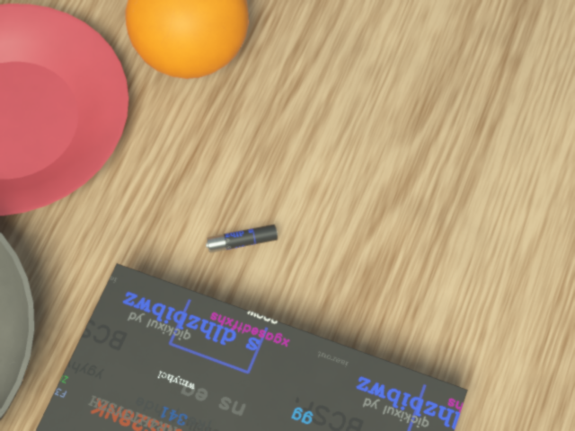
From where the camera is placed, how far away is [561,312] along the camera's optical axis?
0.807 m

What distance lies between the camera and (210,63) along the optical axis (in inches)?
33.09

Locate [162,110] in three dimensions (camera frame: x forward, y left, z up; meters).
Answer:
(0.870, 0.084, 0.070)

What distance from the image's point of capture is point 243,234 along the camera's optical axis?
2.683 ft

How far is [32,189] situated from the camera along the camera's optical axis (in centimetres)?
82.9

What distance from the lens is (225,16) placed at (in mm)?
828

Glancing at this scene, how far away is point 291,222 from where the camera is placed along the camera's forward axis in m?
0.834

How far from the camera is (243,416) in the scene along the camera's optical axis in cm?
72.9

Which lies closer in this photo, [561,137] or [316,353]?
[316,353]

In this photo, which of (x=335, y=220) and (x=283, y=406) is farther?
(x=335, y=220)

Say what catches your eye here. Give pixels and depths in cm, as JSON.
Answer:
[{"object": "battery", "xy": [242, 238], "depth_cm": 81.7}]

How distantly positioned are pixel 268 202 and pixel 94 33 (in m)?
0.165

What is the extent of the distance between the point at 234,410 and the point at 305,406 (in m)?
0.039

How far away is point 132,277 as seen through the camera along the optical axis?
766 millimetres

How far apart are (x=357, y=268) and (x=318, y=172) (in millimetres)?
72

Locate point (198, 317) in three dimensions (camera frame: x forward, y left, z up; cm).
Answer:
(75.5, 5.2, -5.9)

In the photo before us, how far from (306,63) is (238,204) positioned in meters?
0.116
